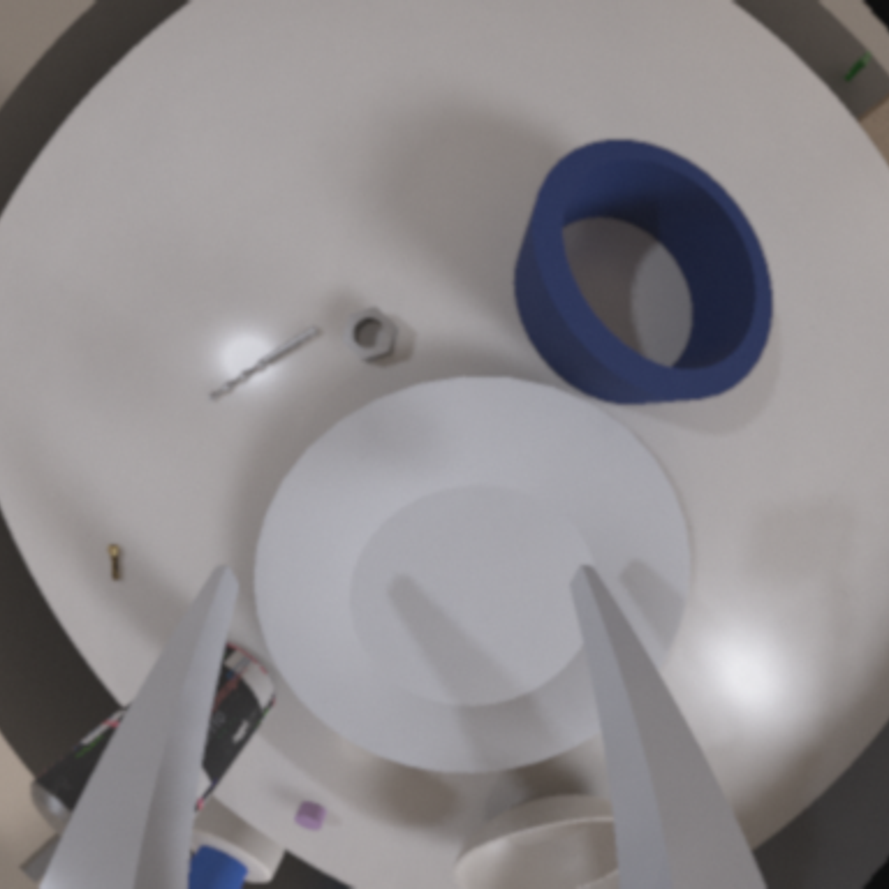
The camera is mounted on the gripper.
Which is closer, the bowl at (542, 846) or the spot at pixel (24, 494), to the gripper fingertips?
the bowl at (542, 846)
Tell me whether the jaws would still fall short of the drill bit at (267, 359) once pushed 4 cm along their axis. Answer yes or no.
yes
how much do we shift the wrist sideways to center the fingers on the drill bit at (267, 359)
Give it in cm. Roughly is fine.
6 cm left
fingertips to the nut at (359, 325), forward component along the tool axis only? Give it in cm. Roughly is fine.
9 cm
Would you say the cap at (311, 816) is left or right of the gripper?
left
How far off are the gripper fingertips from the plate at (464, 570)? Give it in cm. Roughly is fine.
6 cm
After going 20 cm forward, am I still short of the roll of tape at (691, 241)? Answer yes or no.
no
